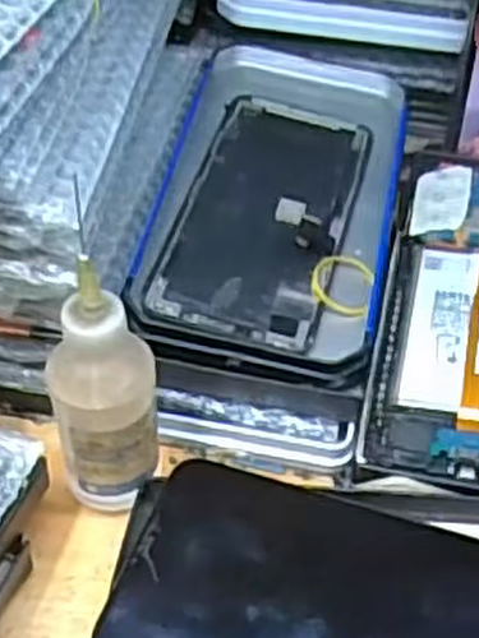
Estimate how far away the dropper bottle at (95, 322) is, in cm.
31.6
